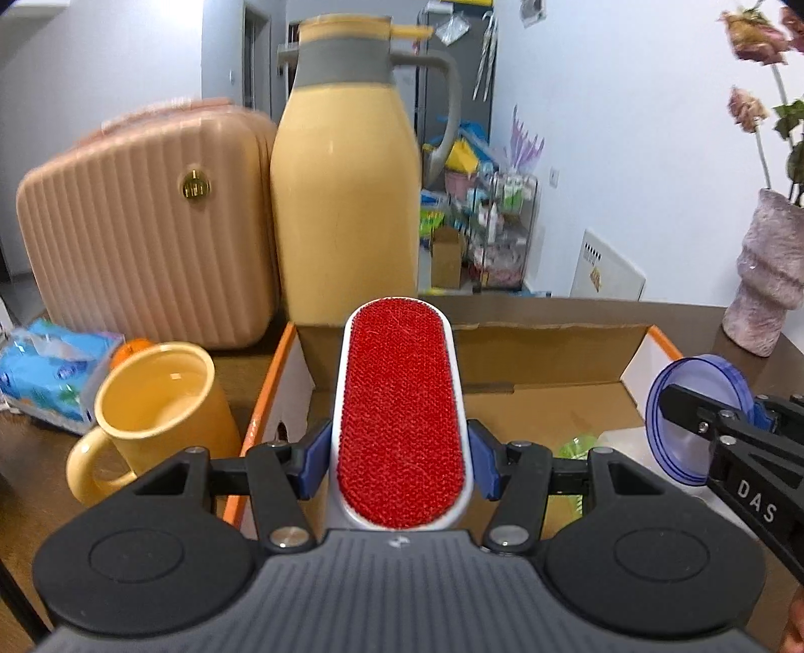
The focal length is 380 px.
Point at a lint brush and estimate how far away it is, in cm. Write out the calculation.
Position in the image: (401, 412)
Edge pixels: (333, 410), (465, 418)
Apparent size = √((465 - 333)² + (418 - 410)²) = 132 px
Real size ≈ 5.1 cm
Distance = focal length · real size / apparent size = 380 · 5.1 / 132 = 14.7 cm
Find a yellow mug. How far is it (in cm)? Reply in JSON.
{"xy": [151, 417], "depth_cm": 24.3}
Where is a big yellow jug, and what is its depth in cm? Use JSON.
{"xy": [347, 201], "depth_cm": 28.6}
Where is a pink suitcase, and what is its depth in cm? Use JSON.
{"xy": [146, 231], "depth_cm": 27.0}
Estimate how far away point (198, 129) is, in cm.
23.2
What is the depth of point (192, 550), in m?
0.049
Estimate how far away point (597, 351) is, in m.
0.316
